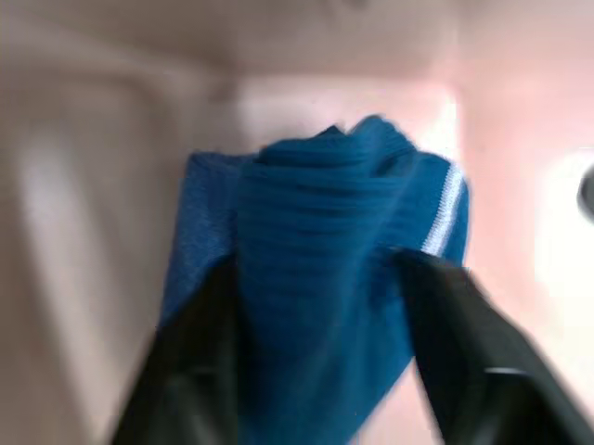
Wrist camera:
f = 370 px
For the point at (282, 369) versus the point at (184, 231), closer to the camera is the point at (282, 369).
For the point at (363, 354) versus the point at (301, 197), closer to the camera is the point at (301, 197).
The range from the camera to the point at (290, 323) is 7 cm.
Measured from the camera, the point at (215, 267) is 8 cm away.
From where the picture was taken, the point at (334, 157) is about 7 cm away.
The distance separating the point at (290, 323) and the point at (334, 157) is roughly 3 cm.
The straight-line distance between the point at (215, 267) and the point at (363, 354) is 4 cm.
